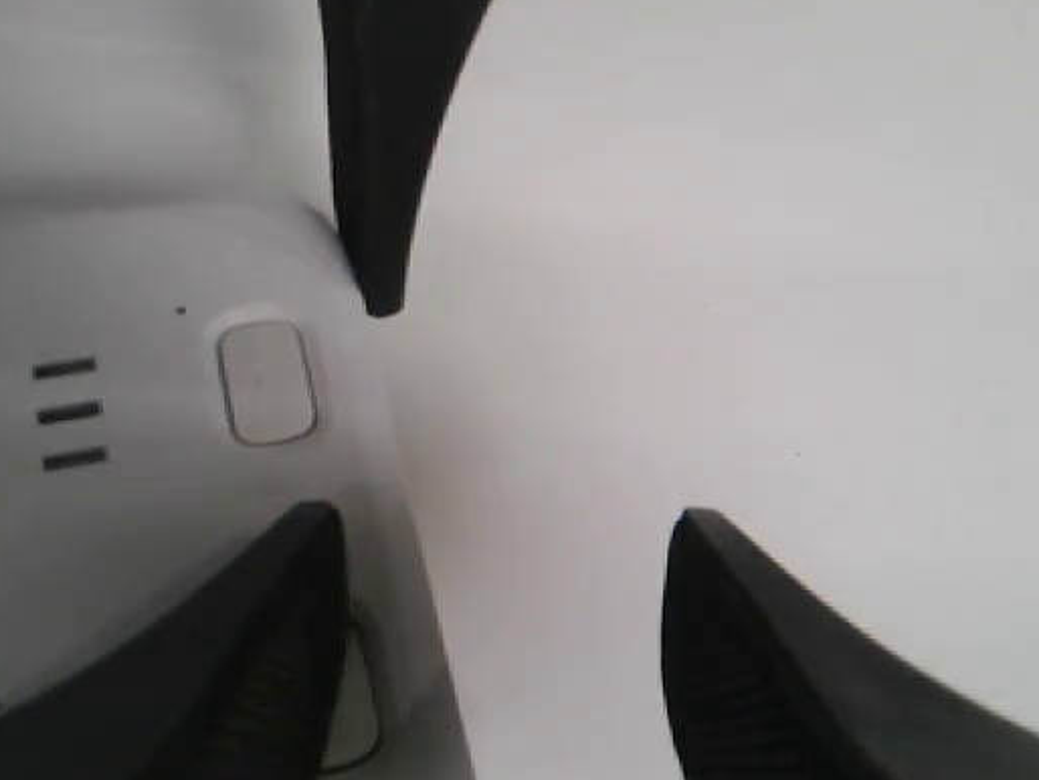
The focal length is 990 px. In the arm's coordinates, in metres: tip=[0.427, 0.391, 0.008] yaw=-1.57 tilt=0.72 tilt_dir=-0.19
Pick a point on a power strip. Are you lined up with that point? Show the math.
Power strip: pixel (89, 296)
Going straight down, the gripper lands at: (456, 652)
Error right in the picture: about -0.054 m
Error up in the picture: about 0.040 m
Picture right, in the arm's axes = (cos(yaw), sin(yaw)) = (cos(-1.57), sin(-1.57)) = (0.001, -1.000)
Picture up, in the arm's axes = (-sin(yaw), cos(yaw)) = (1.000, 0.001)
Move = error right * picture right + error up * picture up = -0.054 * (0.001, -1.000) + 0.040 * (1.000, 0.001) = (0.040, 0.054) m
Goal = tip + move = (0.427, 0.391) + (0.040, 0.054) = (0.467, 0.445) m
Distance to move = sqrt(0.040^2 + 0.054^2) = 0.067 m
Lined up (within 0.02 m)? 0.067 >= 0.02, so no
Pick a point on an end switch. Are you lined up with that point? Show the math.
End switch: pixel (265, 380)
Going straight down, the gripper lands at: (456, 652)
Error right in the picture: about -0.031 m
Error up in the picture: about 0.031 m
Picture right, in the arm's axes = (cos(yaw), sin(yaw)) = (cos(-1.57), sin(-1.57)) = (0.001, -1.000)
Picture up, in the arm's axes = (-sin(yaw), cos(yaw)) = (1.000, 0.001)
Move = error right * picture right + error up * picture up = -0.031 * (0.001, -1.000) + 0.031 * (1.000, 0.001) = (0.031, 0.031) m
Goal = tip + move = (0.427, 0.391) + (0.031, 0.031) = (0.458, 0.422) m
Distance to move = sqrt(0.031^2 + 0.031^2) = 0.044 m
Lined up (within 0.02 m)? 0.044 >= 0.02, so no
